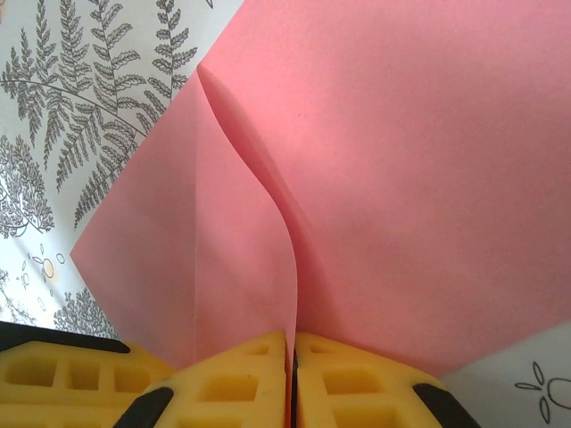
hand-frame displacement to the sheet seen at (401, 178):
0.9in right; 1.9in up; 0.0in back
